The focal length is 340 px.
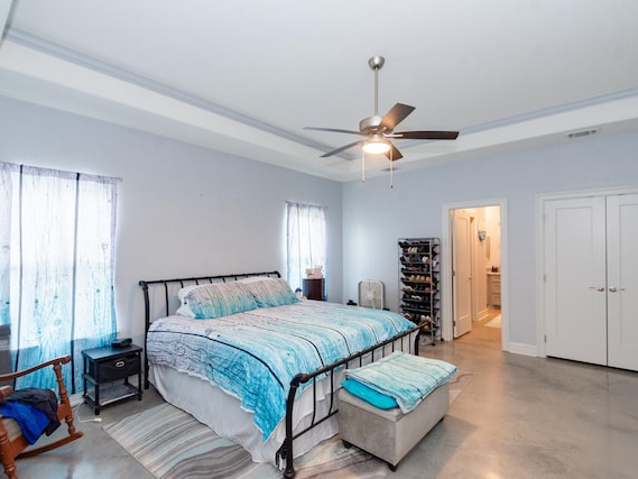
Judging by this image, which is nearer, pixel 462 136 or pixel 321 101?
pixel 321 101

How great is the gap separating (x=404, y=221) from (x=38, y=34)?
16.3 ft

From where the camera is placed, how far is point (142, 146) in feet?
12.7

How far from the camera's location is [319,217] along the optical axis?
608 centimetres

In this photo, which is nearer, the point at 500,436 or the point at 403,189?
the point at 500,436

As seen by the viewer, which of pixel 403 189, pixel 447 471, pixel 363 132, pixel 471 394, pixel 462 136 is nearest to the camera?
pixel 447 471

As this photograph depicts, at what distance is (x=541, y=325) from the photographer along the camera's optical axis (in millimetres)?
4510

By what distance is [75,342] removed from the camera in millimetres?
3363

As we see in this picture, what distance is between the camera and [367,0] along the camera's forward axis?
2.17 m

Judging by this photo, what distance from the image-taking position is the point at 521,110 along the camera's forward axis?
12.5 feet

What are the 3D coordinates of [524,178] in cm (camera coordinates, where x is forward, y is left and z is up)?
(460, -284, 84)

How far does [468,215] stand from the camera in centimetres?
594

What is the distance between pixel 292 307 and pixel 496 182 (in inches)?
134

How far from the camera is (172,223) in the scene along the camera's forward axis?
13.5ft

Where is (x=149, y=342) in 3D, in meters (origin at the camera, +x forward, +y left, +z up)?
(3.61, 1.76, -1.08)

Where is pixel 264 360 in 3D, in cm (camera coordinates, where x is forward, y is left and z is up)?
(242, 39, -86)

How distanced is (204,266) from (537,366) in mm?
4417

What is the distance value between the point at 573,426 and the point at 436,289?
8.95 ft

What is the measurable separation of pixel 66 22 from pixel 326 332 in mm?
3003

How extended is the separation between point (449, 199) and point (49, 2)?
16.3ft

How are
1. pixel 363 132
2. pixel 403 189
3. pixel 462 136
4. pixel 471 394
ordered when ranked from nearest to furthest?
pixel 363 132
pixel 471 394
pixel 462 136
pixel 403 189

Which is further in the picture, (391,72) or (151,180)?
(151,180)

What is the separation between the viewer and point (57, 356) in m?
3.25
